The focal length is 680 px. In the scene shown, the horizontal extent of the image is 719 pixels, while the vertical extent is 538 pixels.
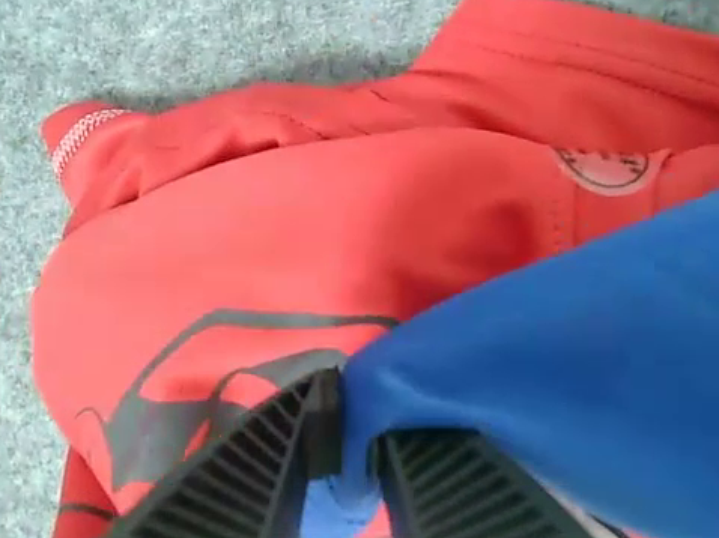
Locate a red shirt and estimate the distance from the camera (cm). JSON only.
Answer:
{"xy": [286, 241], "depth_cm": 14.9}

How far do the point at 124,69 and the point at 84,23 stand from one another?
2.0 centimetres

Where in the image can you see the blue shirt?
(631,406)

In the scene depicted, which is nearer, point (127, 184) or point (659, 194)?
point (659, 194)

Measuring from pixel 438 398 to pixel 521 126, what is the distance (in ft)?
0.279

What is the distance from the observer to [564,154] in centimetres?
14.9

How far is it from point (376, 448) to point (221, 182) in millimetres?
73

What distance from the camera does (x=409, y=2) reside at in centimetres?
19.3

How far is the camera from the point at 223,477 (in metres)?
0.099

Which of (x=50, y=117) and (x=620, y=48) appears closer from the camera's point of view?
(x=620, y=48)

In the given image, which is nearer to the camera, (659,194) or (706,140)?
(659,194)

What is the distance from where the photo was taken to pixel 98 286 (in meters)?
0.163

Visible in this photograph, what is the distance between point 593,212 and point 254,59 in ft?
0.385

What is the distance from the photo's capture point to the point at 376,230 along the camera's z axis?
145 millimetres

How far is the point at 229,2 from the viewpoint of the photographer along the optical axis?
0.683ft

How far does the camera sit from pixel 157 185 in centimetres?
17.1

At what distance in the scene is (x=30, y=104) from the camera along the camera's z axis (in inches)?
9.06

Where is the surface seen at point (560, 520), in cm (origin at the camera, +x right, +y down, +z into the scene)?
(2.6, 3.2, 8.6)

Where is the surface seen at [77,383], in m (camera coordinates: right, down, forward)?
(-0.065, 0.027, 0.161)
